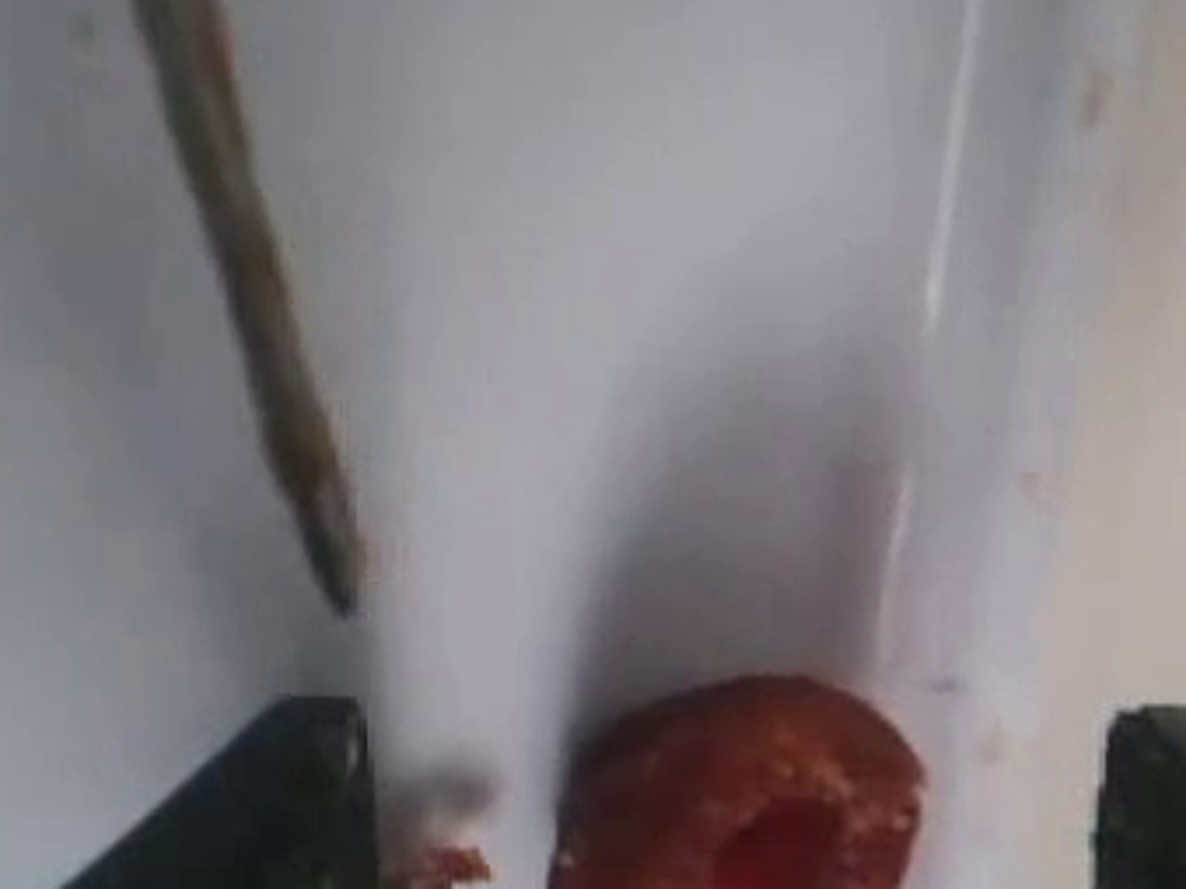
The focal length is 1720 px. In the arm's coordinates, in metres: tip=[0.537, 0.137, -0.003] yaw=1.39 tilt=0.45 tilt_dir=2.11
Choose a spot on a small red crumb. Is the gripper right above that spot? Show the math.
Small red crumb: at (432, 883)
Spot straight below the gripper: (732, 812)
Gap right in the picture ≈ -0.019 m
Gap up in the picture ≈ -0.008 m
Picture right, in the arm's axes = (cos(yaw), sin(yaw)) = (cos(1.39), sin(1.39)) = (0.180, 0.984)
Picture up, in the arm's axes = (-sin(yaw), cos(yaw)) = (-0.984, 0.180)
Move = gap right × picture right + gap up × picture up = -0.019 × (0.180, 0.984) + (-0.008) × (-0.984, 0.180) = (0.004, -0.020) m
Goal = tip + move = (0.537, 0.137) + (0.004, -0.020) = (0.541, 0.117) m
Distance to move = √(0.004² + (-0.020)²) = 0.02040 m
Lined up (within 0.02 m)? 0.02040 ≥ 0.02, so no
